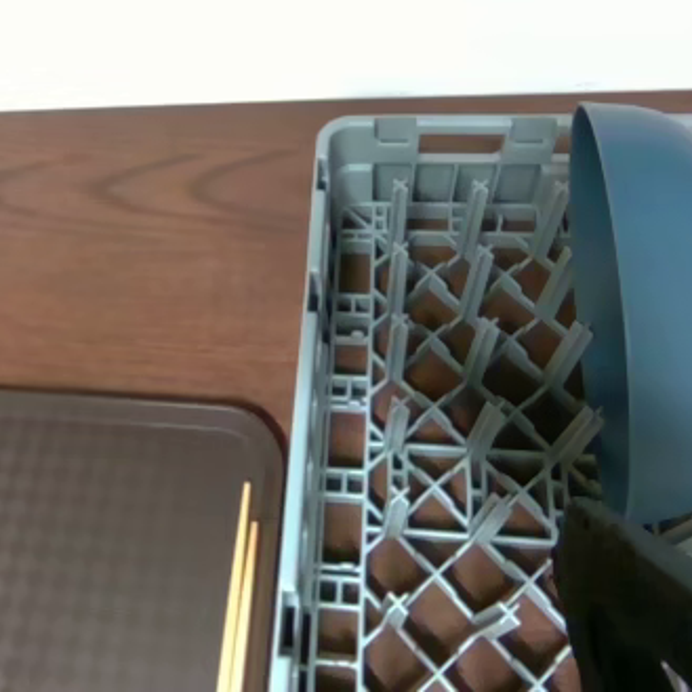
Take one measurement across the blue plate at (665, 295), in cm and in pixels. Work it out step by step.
Real span ≈ 16.2 cm
Edge pixels: (648, 111), (684, 511)
Span in pixels = √((684 − 648)² + (511 − 111)²) = 402 px
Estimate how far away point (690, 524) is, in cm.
40.1
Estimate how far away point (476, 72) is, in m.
0.602
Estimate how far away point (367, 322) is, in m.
0.502
